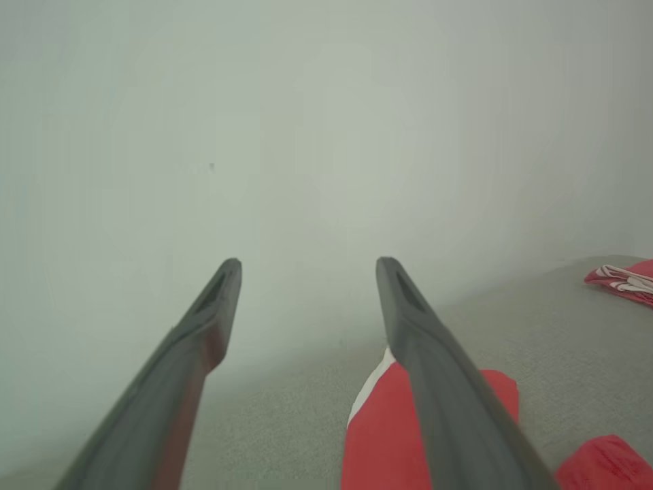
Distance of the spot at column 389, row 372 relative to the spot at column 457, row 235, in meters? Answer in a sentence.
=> That's roughly 0.367 metres.
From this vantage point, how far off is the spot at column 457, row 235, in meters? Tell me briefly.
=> About 0.632 metres from the camera.
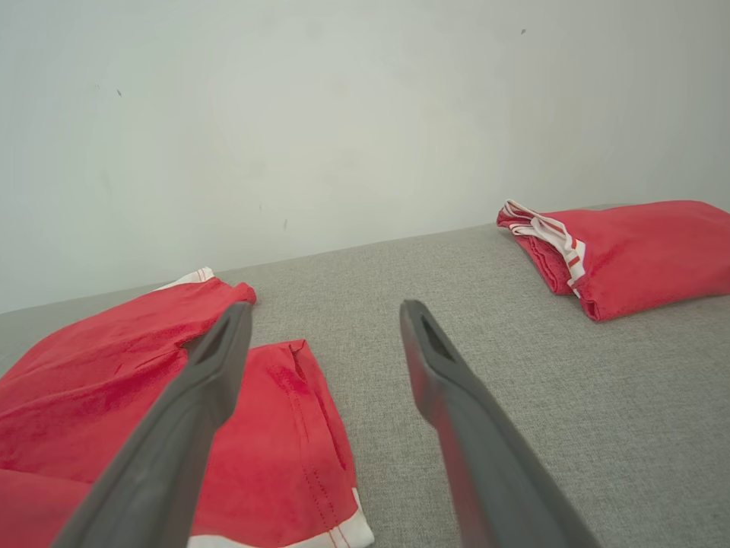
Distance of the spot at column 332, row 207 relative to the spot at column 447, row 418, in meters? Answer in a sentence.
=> That's roughly 0.565 metres.
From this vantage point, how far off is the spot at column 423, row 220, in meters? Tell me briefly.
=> About 0.632 metres from the camera.
